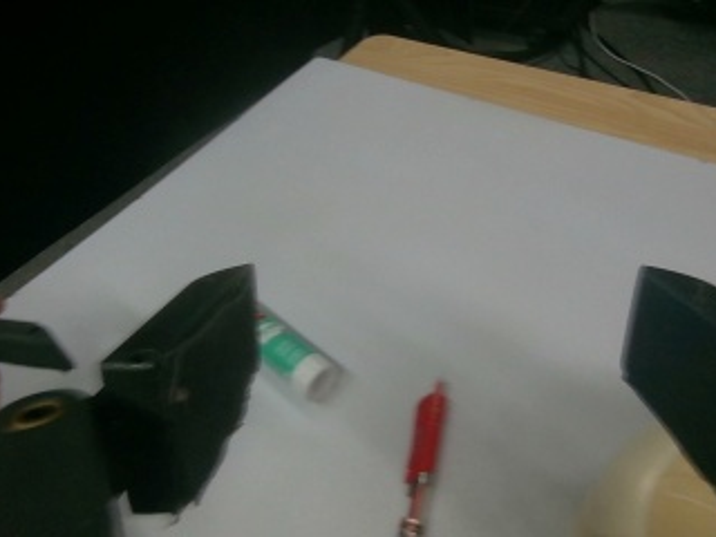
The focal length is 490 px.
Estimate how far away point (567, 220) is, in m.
0.35
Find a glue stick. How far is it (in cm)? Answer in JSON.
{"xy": [294, 359], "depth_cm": 28.6}
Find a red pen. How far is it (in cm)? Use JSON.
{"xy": [430, 408], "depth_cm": 27.0}
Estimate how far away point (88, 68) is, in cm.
51.1
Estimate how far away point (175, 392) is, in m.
0.07
